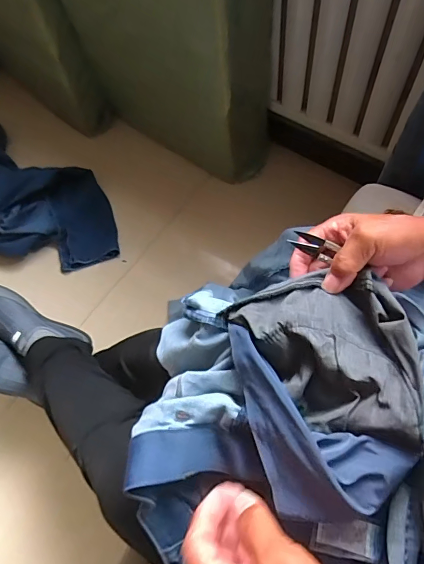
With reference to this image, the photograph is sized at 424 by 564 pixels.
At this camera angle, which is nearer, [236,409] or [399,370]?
[399,370]

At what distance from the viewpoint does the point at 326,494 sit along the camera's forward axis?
1.178 ft

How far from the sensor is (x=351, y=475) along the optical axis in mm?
348

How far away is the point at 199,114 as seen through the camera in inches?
39.10

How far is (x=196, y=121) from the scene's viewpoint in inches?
40.42

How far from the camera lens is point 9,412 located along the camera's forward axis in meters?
0.98

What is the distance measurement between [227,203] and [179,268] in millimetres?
270

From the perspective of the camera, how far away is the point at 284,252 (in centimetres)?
69.6

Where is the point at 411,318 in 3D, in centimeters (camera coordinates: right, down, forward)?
(21.7, 3.7, 42.5)

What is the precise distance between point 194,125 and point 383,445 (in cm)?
91.2

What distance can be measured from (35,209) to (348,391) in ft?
3.29

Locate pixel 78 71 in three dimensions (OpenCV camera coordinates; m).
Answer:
(-0.366, -0.587, 1.079)

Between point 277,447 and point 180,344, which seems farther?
point 180,344

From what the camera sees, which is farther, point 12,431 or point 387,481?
point 12,431

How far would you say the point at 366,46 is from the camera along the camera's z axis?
118.7cm

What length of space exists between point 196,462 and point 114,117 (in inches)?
46.67

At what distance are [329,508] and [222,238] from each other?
3.360ft

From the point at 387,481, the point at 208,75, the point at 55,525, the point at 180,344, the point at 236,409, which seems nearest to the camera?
the point at 387,481

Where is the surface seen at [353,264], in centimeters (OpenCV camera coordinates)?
(13.8, -1.9, 38.0)

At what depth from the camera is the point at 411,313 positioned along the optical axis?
1.411 ft

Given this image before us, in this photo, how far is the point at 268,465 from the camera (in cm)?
38.1

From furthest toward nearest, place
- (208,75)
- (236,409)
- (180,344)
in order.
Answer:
(208,75) > (180,344) > (236,409)

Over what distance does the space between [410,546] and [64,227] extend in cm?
101.5
